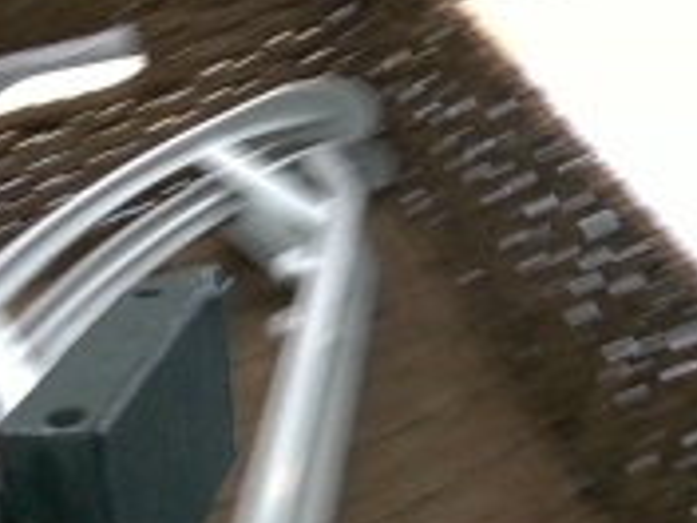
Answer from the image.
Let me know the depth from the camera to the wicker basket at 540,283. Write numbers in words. Twenty-six centimetres.
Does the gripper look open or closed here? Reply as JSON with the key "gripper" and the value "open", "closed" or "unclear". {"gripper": "unclear"}
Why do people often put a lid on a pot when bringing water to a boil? A lid keeps heat in, so the water boils sooner.
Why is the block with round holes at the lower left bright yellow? It isn't yellow; the block is dark grey.
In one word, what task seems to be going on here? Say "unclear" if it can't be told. Unclear
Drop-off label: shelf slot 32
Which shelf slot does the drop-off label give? Shelf slot 32
